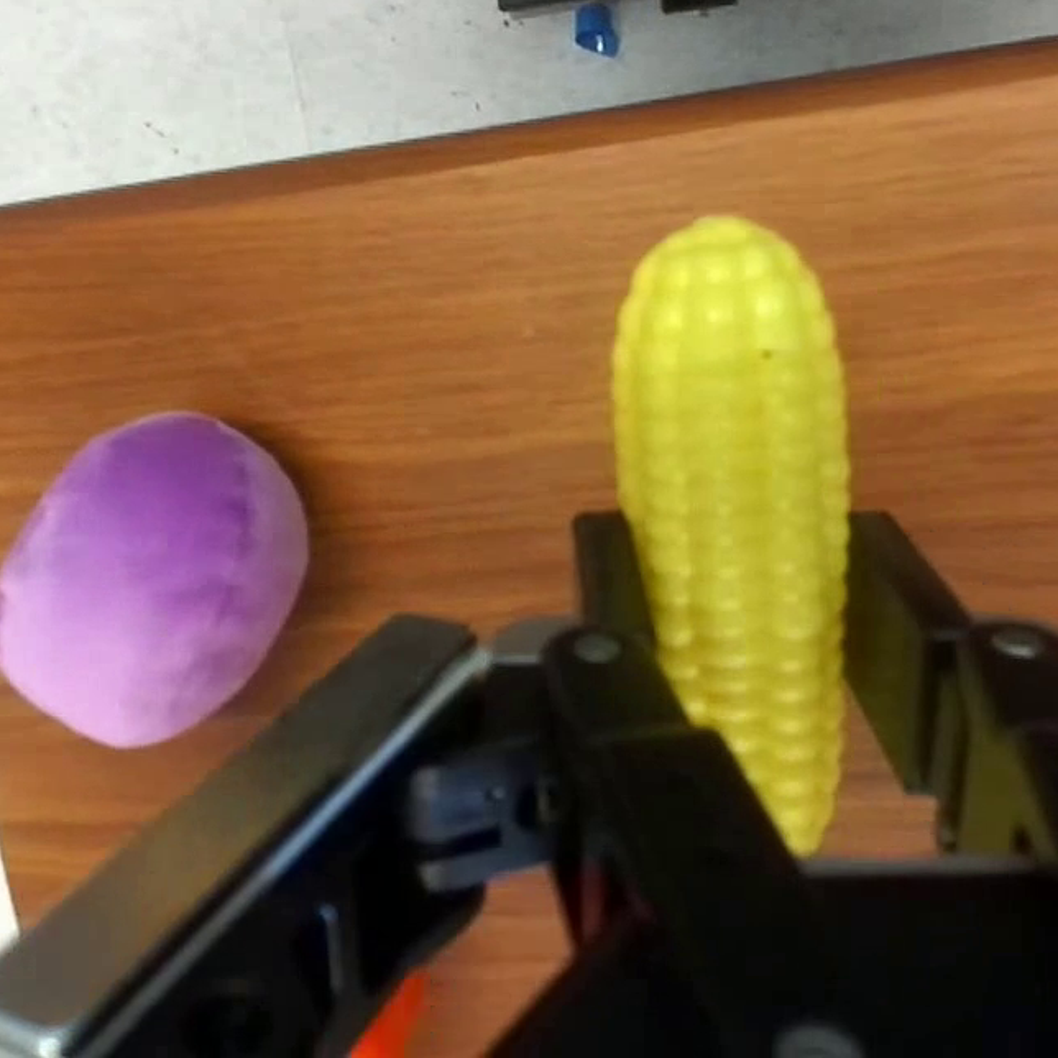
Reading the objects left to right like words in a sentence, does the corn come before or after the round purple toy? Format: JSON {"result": "after"}
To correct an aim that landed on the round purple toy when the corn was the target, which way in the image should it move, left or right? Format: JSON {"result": "right"}
